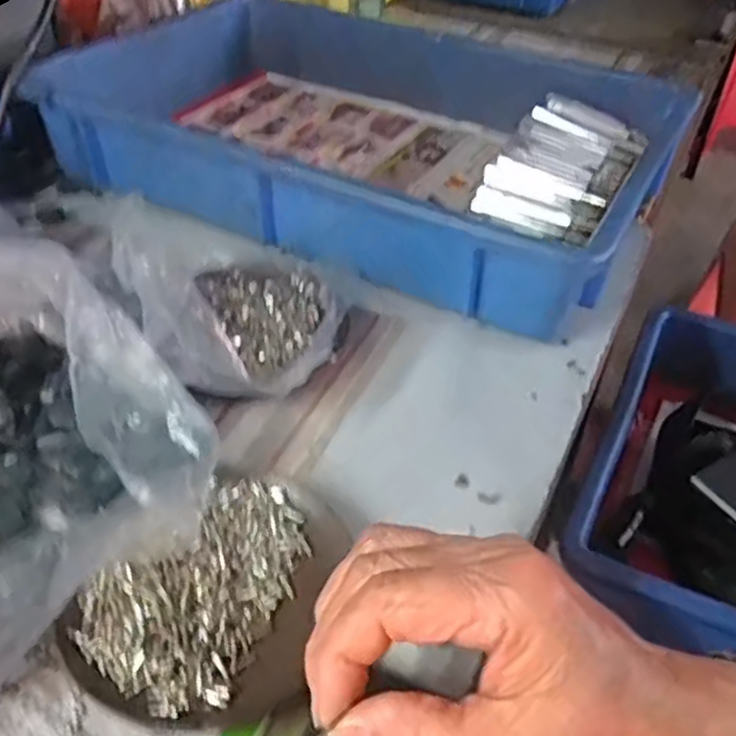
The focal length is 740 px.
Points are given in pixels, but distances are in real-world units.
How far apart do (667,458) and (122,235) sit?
43.2cm

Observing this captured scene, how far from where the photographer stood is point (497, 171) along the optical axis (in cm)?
52.8

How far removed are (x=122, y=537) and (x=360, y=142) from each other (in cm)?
42.4

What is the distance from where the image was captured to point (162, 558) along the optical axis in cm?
30.3

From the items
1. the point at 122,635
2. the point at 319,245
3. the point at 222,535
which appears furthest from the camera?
the point at 319,245

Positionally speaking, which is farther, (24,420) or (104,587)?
(24,420)

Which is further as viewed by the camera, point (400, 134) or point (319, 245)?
point (400, 134)

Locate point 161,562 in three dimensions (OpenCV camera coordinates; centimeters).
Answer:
(-8.3, 7.8, 30.2)

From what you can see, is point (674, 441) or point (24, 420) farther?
point (674, 441)

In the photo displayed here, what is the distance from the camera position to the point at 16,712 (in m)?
0.274

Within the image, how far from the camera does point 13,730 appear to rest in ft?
0.885

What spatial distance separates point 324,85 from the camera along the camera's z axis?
2.357 feet

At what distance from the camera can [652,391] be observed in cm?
64.4

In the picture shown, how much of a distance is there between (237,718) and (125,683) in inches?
1.66

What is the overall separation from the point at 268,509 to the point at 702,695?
185mm

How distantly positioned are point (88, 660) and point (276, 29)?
2.024 ft

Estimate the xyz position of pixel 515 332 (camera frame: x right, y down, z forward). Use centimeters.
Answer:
(9.1, -2.2, 44.9)

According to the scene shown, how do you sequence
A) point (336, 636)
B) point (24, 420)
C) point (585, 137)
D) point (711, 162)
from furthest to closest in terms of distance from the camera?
1. point (711, 162)
2. point (585, 137)
3. point (24, 420)
4. point (336, 636)

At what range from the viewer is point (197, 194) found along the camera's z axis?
51.6 cm

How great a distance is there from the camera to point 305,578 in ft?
1.014

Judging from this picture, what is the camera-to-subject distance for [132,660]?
0.899ft

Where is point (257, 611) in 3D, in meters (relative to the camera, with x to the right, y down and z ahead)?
(-0.044, 0.097, 0.298)

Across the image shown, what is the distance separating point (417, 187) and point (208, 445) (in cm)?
31.6
